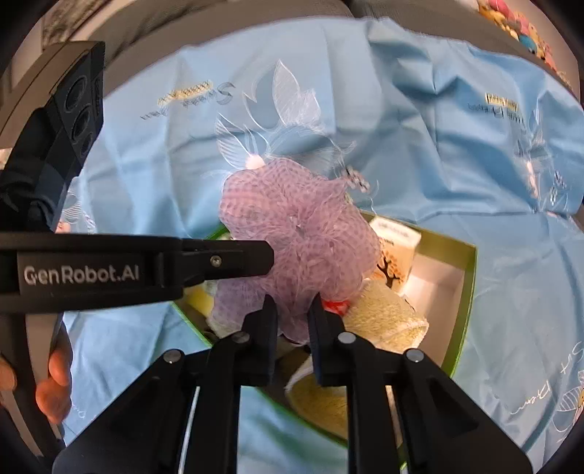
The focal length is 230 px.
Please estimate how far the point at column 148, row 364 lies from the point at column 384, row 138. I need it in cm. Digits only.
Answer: 43.5
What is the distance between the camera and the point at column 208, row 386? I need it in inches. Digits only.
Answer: 2.1
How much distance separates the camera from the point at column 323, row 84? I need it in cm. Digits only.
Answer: 23.2
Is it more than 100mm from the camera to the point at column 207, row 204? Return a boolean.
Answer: true
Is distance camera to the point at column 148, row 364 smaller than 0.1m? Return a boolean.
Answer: false
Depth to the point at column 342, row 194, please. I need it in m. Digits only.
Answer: 0.134
